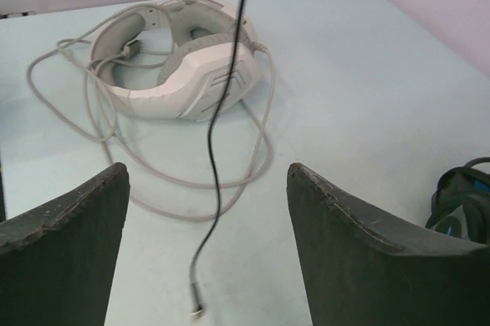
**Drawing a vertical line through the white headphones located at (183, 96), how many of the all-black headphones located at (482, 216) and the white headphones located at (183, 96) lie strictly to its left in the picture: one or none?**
none

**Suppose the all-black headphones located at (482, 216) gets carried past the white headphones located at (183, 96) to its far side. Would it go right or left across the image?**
left

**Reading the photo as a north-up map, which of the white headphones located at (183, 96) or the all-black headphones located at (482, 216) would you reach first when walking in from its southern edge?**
the all-black headphones

